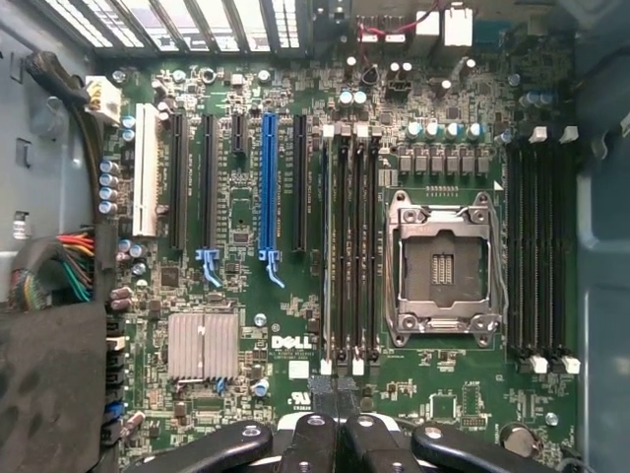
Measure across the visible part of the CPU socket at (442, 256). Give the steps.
Actual size ≈ 8.4 cm
Edge pixels: (442, 205), (442, 333)
Apparent size = 333 - 205 = 128 px
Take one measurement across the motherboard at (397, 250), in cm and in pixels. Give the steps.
Actual size ≈ 30.3 cm
Edge pixels: (118, 252), (572, 250)
Apparent size = √((572 - 118)² + (252 - 250)²) = 454 px
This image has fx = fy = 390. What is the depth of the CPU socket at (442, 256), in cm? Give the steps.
Depth = focal length × actual size / apparent size = 390 × 8.4 / 128 = 25.6 cm
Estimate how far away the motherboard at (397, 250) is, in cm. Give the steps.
Depth = focal length × actual size / apparent size = 390 × 30.3 / 454 = 26.0 cm
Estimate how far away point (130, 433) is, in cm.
25.4
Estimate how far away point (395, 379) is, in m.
0.258
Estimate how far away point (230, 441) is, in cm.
8.2
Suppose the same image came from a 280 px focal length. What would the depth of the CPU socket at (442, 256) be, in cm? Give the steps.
Depth = focal length × actual size / apparent size = 280 × 8.4 / 128 = 18.4 cm
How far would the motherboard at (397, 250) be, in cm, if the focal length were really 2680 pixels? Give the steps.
Depth = focal length × actual size / apparent size = 2680 × 30.3 / 454 = 178.9 cm
